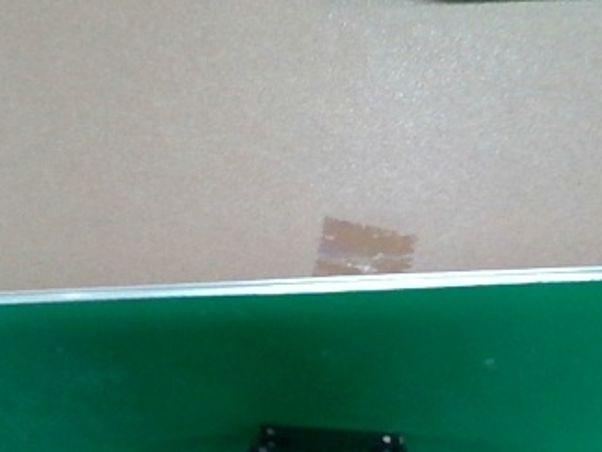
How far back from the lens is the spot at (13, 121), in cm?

Looks like 23.2cm.

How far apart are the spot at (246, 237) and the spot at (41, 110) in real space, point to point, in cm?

Estimated: 7.3cm.

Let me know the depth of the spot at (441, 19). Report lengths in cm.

22.4cm, roughly.

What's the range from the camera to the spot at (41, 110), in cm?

The spot at (41, 110) sits about 23.2cm away.

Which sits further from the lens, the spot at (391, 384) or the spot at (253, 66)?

That would be the spot at (253, 66).

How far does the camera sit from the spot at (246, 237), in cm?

The camera is 22.7cm from the spot at (246, 237).

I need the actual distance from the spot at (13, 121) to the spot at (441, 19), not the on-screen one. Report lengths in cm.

They're about 13.4cm apart.

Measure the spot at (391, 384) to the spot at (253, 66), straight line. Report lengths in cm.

Close to 11.6cm.

